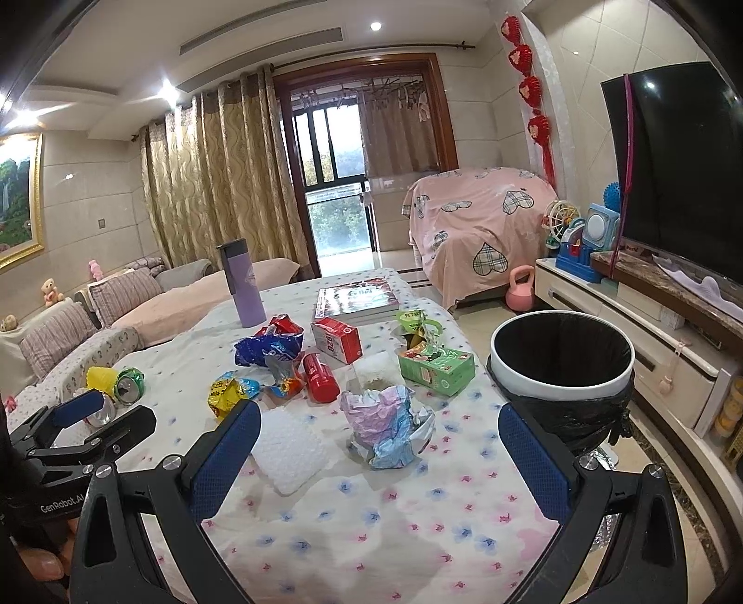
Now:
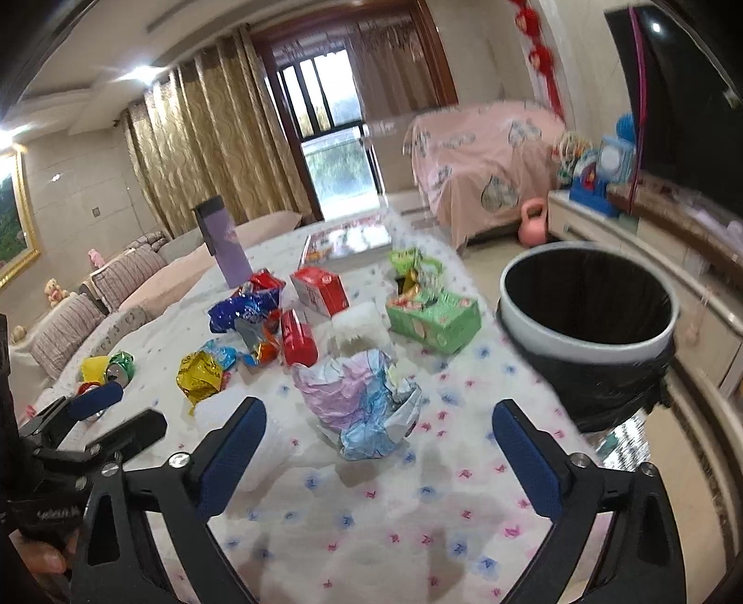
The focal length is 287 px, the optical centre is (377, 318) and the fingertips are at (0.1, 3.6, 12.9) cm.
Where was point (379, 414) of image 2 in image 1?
[405, 431]
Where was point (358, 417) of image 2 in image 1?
[386, 435]
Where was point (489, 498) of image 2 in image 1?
[484, 495]
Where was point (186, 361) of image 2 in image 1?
[218, 386]
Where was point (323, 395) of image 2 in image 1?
[364, 415]
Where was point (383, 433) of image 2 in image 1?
[408, 444]
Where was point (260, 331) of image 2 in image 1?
[285, 368]
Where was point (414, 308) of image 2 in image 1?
[422, 359]
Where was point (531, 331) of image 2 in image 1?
[514, 378]
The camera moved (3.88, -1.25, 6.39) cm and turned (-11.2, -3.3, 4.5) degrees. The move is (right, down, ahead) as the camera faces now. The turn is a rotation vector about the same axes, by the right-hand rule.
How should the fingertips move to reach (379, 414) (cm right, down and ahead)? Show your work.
Match in image 1: (405, 431)
Lens distortion: small
Corrected for the turn = (405, 431) rotated by (11.2, 3.3, -4.5) degrees = (426, 368)
Parallax in x = 426 - 379 = 47 px
Pixels from centre = 426 - 377 = 49 px
Depth = (focal length × move right - pixels from centre × move ahead) / parallax = (287 × 3.88 - 49 × 6.39) / 47 = (1113.56 - 313.11) / 47 = 800.45 / 47 = 17.0 cm
Right of the camera ≈ 0.1 cm
Down from the camera ≈ 5.9 cm
From the fingertips = (right, down, depth) - fingertips = (0.1, 5.9, 17.0) - (0.1, 3.6, 12.9) = (0.0, 2.3, 4.1) cm
Between the fingers? no
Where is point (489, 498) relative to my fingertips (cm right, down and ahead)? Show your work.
Match in image 1: (484, 495)
Lens distortion: large, but it mostly cancels out here
Corrected for the turn = (484, 495) rotated by (11.2, 3.3, -4.5) degrees = (503, 420)
Parallax in y = 420 - 498 = -78 px
Pixels from centre = 420 - 318 = 102 px
Depth = (focal length × move down - pixels from centre × move ahead) / parallax = (287 × (-1.25) - 102 × 6.39) / (-78) = (-358.75 - 651.78) / (-78) = -1010.53 / (-78) = 13.0 cm
Right of the camera ≈ 6.3 cm
Down from the camera ≈ 10.2 cm
From the fingertips = (right, down, depth) - fingertips = (6.3, 10.2, 13.0) - (0.1, 3.6, 12.9) = (6.2, 6.6, 0.1) cm
Between the fingers? no
